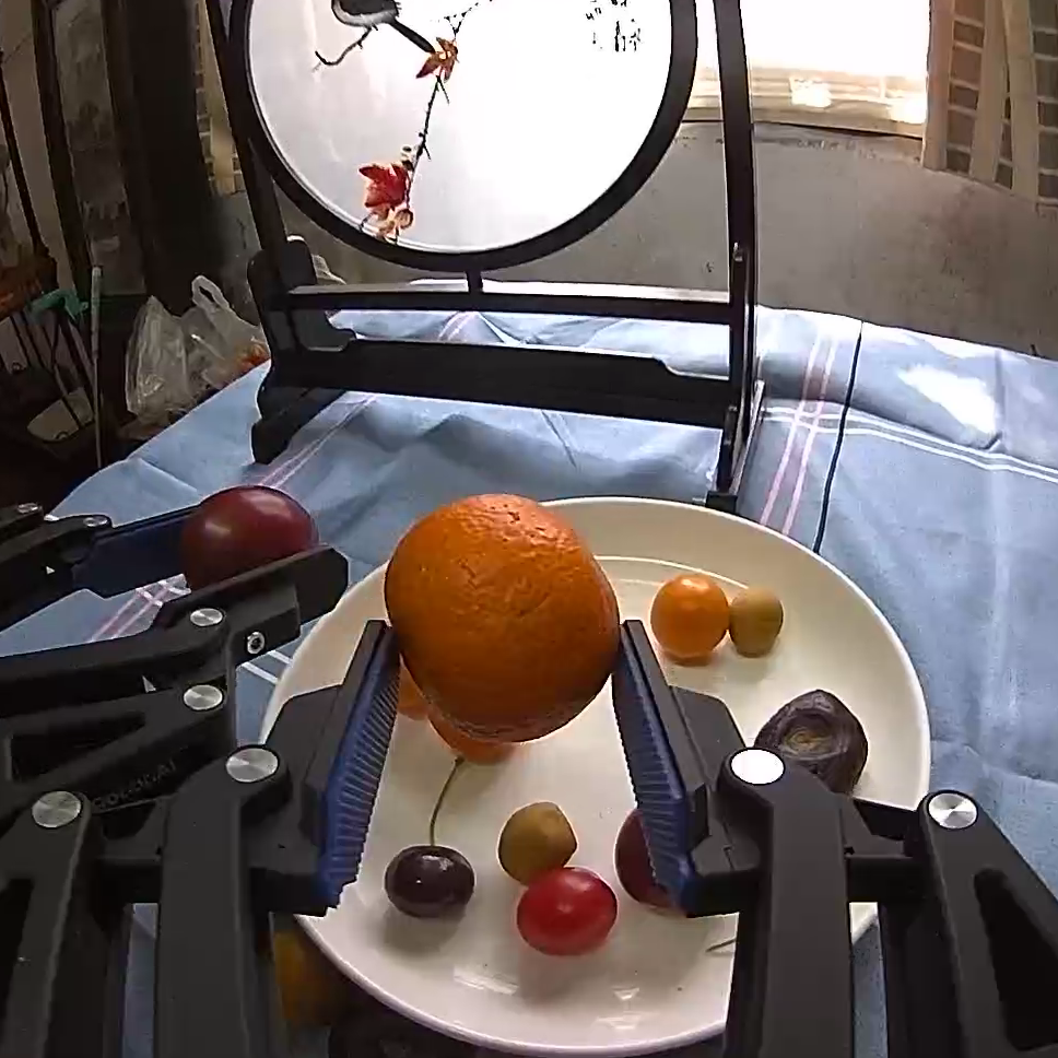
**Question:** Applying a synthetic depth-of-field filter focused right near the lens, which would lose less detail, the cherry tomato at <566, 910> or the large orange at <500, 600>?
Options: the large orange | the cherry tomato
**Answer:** the large orange

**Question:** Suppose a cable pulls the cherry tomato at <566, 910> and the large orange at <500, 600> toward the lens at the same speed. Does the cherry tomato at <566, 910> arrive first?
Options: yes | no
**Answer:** no

